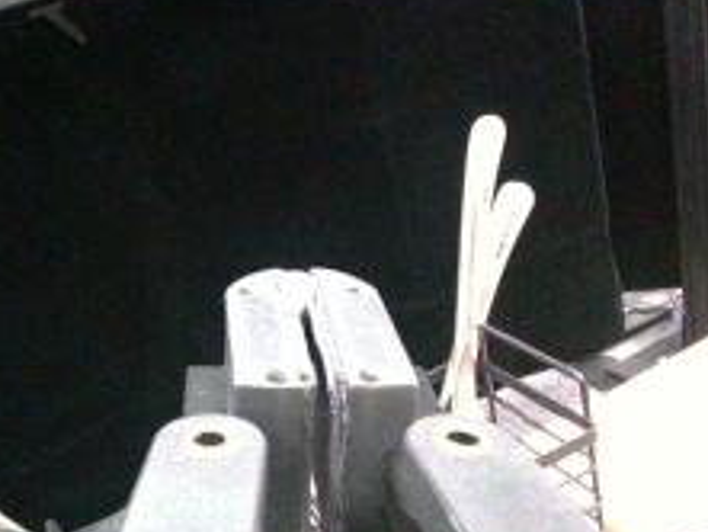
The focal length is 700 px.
[request] Is the separation between point x=59, y=197 and the camera under 210 centimetres? True or false?
[reply] true
[request] whats closer to the camera point x=607, y=299 or point x=354, y=149
[reply] point x=354, y=149
[request] Point x=619, y=219 vs point x=20, y=376: how much deeper into the scene is the first, in cm?
[reply] approximately 41.5 centimetres
